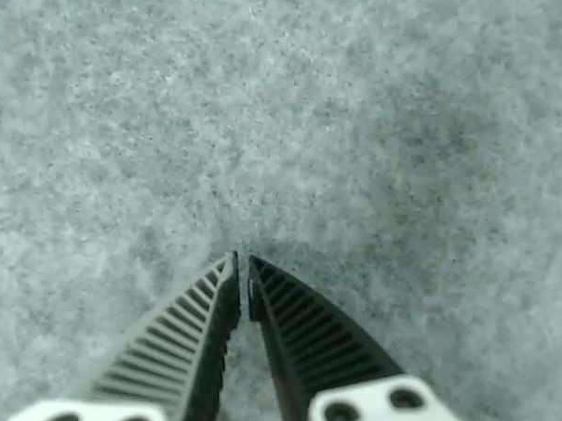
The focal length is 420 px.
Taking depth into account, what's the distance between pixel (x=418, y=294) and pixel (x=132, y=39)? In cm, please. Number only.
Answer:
11.7
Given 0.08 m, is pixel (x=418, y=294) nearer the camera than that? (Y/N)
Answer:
N.
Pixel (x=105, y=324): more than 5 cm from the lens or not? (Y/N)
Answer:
Y.
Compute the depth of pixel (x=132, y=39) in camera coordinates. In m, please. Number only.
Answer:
0.123
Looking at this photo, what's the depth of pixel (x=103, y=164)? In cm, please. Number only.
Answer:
12.3
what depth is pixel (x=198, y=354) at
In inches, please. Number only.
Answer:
3.4
